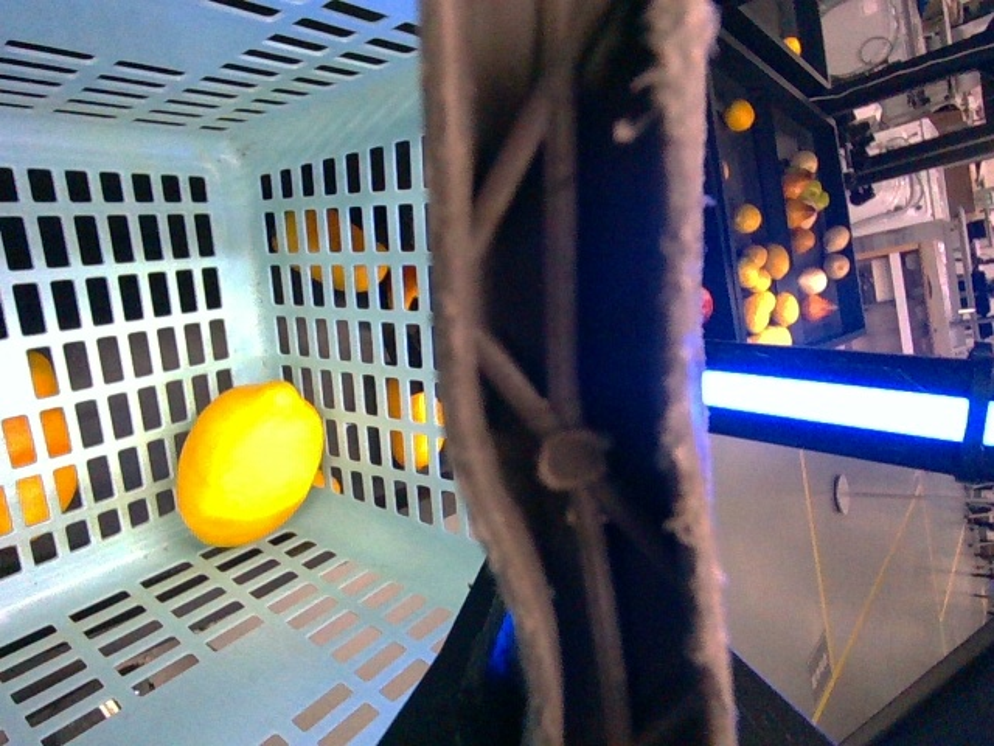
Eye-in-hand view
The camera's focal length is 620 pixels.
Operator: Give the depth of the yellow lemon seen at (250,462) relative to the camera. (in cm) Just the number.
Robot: 29.7
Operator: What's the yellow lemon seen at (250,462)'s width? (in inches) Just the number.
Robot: 3.2
